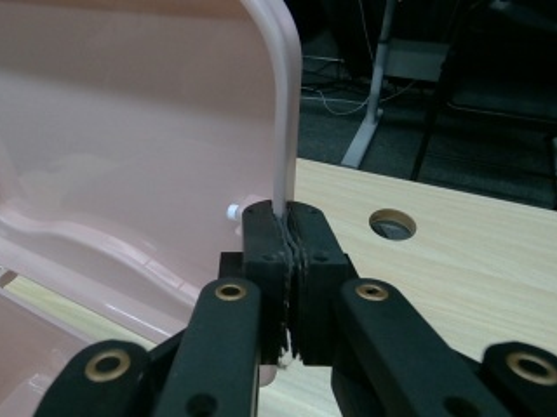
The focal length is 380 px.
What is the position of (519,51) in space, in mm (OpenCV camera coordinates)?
(605, -398, 1002)

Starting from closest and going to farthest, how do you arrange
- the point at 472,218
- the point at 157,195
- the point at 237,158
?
1. the point at 237,158
2. the point at 157,195
3. the point at 472,218

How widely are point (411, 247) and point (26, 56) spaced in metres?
0.36

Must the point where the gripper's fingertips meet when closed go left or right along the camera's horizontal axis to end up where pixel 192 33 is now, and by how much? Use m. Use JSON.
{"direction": "left", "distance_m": 0.028}

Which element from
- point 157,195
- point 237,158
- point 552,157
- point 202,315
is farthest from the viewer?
point 552,157

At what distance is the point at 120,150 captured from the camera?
169 millimetres

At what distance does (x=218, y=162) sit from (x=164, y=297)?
80 mm

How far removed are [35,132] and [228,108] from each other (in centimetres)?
11.8

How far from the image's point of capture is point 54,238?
20.1 cm

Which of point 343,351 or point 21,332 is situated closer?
point 343,351

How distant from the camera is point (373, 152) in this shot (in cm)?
158.5

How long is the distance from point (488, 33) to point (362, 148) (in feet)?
2.10

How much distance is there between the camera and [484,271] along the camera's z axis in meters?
0.38

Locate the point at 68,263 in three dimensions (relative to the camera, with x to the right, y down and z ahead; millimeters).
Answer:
(-118, 31, 203)

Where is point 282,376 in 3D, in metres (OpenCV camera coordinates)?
(0.003, 0.132, 0.298)

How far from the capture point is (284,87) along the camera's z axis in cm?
9.0

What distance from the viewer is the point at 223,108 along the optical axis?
0.443 ft

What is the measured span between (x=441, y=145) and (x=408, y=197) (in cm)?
129.3

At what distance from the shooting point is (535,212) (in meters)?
0.44

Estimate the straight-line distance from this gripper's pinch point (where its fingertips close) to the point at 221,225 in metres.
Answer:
0.06

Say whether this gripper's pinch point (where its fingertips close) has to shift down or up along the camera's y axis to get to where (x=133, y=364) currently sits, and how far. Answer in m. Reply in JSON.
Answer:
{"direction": "down", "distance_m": 0.017}

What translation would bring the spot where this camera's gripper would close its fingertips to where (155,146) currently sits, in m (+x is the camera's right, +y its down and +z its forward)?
(-0.053, -0.034, 0.049)

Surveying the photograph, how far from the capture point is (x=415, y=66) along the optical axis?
1.48 metres

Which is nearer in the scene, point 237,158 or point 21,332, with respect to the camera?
point 237,158

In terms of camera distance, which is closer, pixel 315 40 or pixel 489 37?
pixel 489 37

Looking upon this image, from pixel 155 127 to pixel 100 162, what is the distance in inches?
1.60

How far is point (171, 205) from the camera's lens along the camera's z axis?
0.17 metres
